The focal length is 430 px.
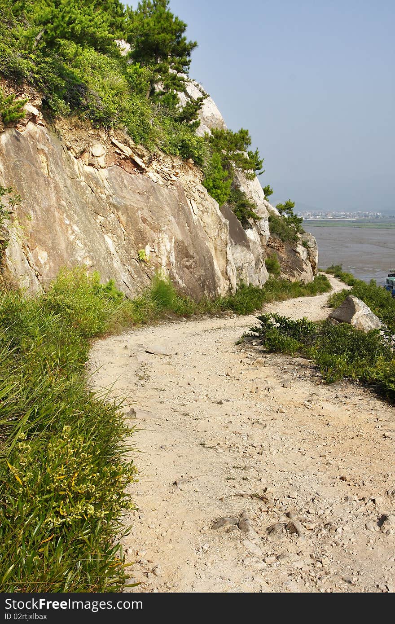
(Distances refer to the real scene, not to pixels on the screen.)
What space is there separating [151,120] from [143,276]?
223 inches

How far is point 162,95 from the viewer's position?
15953mm

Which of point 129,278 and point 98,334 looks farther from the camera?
point 129,278

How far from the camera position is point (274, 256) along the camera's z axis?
83.6 feet

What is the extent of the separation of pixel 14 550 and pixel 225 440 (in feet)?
9.70

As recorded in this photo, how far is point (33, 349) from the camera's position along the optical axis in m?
5.22

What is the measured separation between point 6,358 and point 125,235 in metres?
8.59

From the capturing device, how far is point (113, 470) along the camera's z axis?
10.9 feet

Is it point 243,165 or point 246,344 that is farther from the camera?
point 243,165

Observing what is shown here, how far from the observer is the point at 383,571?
300 centimetres

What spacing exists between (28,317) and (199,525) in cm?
400

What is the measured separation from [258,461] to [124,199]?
32.2 feet

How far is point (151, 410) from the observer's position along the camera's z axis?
590cm

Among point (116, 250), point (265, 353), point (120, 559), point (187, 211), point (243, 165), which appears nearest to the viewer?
point (120, 559)

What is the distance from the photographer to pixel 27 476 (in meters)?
2.91

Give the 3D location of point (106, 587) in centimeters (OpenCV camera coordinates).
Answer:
(-55, 166, 261)

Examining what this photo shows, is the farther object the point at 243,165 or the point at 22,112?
the point at 243,165

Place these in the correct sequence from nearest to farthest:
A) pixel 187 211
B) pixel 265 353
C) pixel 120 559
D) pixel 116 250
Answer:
pixel 120 559
pixel 265 353
pixel 116 250
pixel 187 211

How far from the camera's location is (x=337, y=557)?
317cm

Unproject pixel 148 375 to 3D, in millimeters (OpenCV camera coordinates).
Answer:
(-819, 1076, 7293)

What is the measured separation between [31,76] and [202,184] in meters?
7.28

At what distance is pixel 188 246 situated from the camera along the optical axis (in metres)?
14.3

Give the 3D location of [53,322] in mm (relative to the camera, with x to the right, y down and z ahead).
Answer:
(-2291, 160, 6887)
